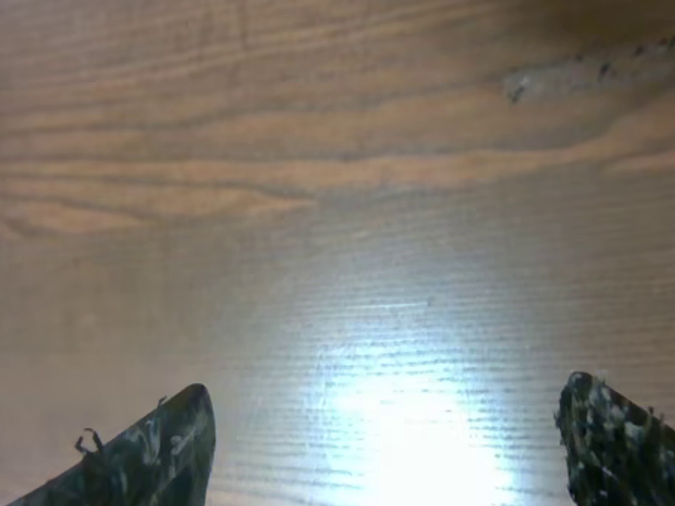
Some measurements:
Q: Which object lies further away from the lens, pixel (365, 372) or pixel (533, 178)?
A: pixel (365, 372)
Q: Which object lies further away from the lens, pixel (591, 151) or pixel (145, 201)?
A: pixel (145, 201)
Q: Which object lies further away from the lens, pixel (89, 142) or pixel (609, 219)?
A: pixel (89, 142)
